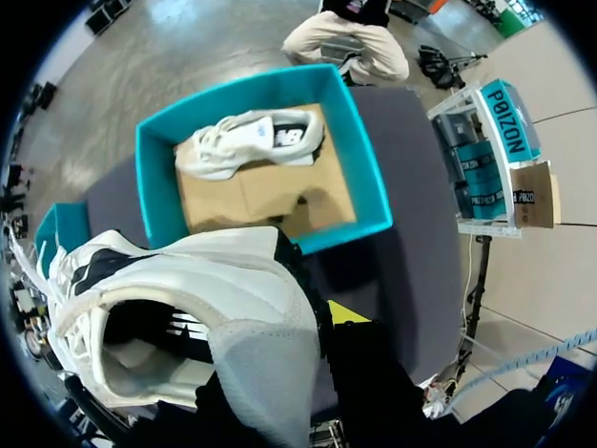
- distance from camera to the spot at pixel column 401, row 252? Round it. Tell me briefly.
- It's 43 centimetres away.
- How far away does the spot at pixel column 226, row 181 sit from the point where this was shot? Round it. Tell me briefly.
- 39 centimetres.
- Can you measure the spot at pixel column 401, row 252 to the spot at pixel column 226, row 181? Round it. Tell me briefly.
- I'd say 42 centimetres.
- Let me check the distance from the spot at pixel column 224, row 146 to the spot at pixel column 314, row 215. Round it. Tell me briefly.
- About 22 centimetres.
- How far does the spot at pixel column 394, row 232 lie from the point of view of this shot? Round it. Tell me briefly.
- Roughly 42 centimetres from the viewpoint.
